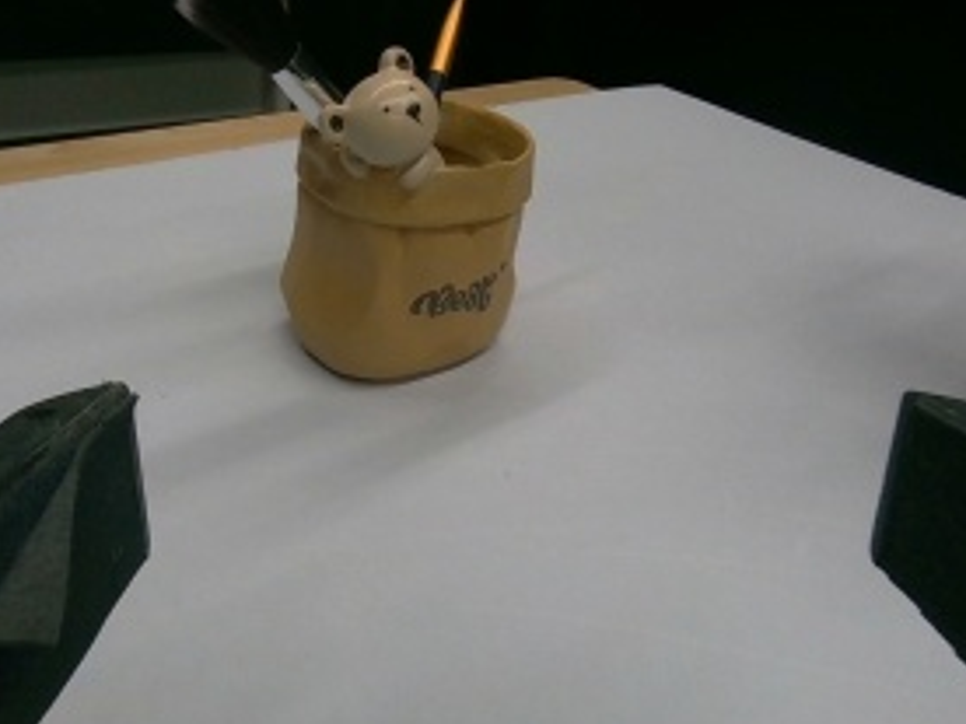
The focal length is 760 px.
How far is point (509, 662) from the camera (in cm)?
18.2
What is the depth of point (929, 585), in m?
0.082
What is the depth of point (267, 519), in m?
0.210
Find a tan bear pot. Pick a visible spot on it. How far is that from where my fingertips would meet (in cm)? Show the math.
Where the fingertips would meet: pixel (501, 423), depth ≈ 11.2 cm
Tan bear pot: pixel (397, 274), depth ≈ 23.9 cm
Forward = object depth - fingertip depth = 23.9 - 11.2 = 12.7 cm
Right of the fingertips ≈ -2.1 cm
Down from the fingertips ≈ -3.9 cm
Straight-line distance = √(forward² + right² + down²) = √(12.7² + (-2.1)² + (-3.9)²) = 13.5 cm
